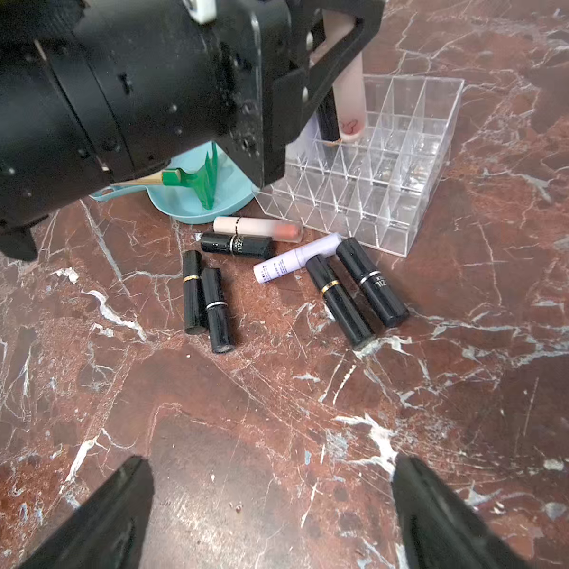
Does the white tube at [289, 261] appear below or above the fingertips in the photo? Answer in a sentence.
In the photo, the white tube at [289, 261] is above the fingertips.
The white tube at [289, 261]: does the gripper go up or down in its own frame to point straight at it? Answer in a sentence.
Shift down.
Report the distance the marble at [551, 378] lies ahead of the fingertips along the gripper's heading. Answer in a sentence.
That'd be 9.5 cm.
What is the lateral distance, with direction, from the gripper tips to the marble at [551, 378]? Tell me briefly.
17.6 cm right, more or less.
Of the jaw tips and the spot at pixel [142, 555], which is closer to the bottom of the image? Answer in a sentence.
The spot at pixel [142, 555] is nearer the bottom of the image than the jaw tips.
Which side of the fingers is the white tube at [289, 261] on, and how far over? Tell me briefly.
About 1.4 cm right.
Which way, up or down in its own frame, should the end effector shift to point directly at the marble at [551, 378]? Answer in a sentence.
It's down in the gripper's frame.
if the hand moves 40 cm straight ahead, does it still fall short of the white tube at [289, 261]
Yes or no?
No.
